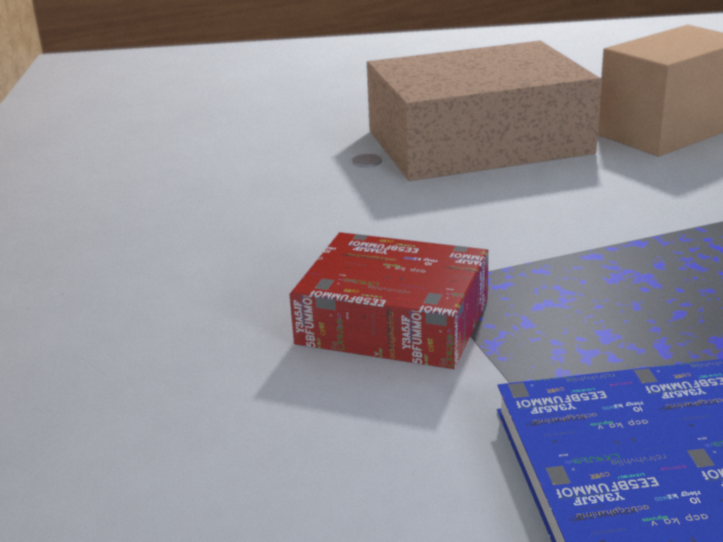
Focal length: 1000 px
Comparing the box located at x=391, y=299 and pixel x=718, y=484, the more distant object is the box located at x=391, y=299.
The coin located at x=366, y=160 has a depth from the camera of 698 millimetres.
The z-distance from the camera to pixel x=443, y=277 is 487 millimetres.
Relative to the camera, pixel x=571, y=111 sits at a depth of 674 millimetres.
The straight-line distance between the box located at x=391, y=299 and the coin located at x=366, y=160 is 246 millimetres.
The camera sees pixel x=648, y=173 at a depth of 663 millimetres.
In this image, the depth of pixel x=467, y=62 is roughly 713 millimetres.
